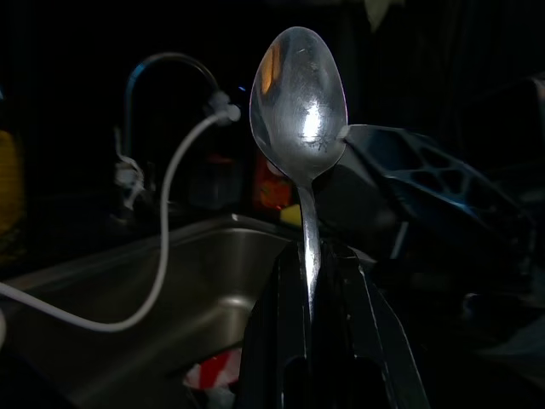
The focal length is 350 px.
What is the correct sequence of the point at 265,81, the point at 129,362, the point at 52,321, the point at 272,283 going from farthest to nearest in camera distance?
the point at 129,362, the point at 52,321, the point at 265,81, the point at 272,283

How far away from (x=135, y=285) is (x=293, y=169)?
0.50 meters

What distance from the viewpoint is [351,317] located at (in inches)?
2.76

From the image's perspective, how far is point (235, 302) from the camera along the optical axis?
72.6 centimetres

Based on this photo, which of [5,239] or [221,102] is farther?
[221,102]

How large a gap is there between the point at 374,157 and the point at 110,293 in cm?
50.3

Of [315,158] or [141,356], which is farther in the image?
[141,356]

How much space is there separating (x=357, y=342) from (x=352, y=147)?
7.5 cm

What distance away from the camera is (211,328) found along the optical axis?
2.187 ft

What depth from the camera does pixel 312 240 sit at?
0.10m

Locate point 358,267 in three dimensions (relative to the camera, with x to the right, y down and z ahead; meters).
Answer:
(0.019, 0.016, 0.082)

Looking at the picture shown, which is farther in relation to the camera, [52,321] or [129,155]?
[129,155]

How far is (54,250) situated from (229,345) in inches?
13.68

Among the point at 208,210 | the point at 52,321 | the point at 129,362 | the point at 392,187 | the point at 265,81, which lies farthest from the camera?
the point at 208,210

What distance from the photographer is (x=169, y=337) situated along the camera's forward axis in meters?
0.60

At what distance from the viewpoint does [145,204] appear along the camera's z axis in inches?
21.87

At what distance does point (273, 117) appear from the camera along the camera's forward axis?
0.12 m

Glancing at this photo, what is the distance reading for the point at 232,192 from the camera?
79.8cm

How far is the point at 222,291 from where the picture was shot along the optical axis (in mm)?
718

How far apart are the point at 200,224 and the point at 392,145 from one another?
23.91 inches

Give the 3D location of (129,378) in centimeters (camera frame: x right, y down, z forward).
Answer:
(-22.5, 27.0, 51.7)

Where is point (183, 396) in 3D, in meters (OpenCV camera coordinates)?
(-0.142, 0.297, 0.518)

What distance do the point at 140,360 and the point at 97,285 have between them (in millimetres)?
152
